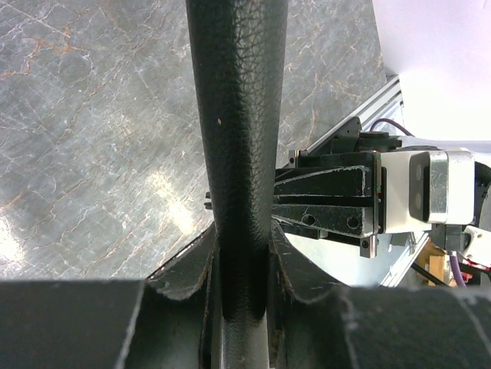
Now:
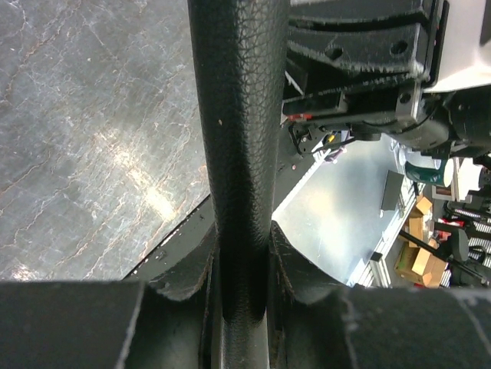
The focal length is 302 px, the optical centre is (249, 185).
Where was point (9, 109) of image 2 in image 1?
[71, 136]
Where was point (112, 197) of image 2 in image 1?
[140, 211]
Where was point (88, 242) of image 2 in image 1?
[116, 247]
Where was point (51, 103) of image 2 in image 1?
[102, 132]
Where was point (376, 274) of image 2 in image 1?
hidden
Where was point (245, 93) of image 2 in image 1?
moved
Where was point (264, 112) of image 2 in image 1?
moved
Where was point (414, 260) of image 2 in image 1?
hidden
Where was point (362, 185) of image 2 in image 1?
hidden
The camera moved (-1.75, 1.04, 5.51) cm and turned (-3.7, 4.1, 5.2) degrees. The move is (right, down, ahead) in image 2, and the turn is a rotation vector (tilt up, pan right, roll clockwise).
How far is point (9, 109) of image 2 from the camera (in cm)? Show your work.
Same point in image 1: (71, 136)
Lens distortion: small
Without the rotation = (71, 136) rotated by (3.7, -4.1, -5.2) degrees = (33, 131)
Shift in x = 33 - 9 = 24 px
Pixels from centre = 33 - 249 = -216 px
Depth = (focal length * move right - pixels from centre * move ahead) / shift = (302 * (-1.75) - (-216) * 5.51) / 24 = (-528.5 - (-1190.16)) / 24 = 661.66 / 24 = 27.6 cm
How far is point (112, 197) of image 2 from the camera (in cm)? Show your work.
Same point in image 1: (140, 211)
Lens distortion: small
Without the rotation = (140, 211) rotated by (3.7, -4.1, -5.2) degrees = (117, 203)
Shift in y = 203 - 197 = 6 px, too small to triangulate
Estimated depth ≈ 34.5 cm
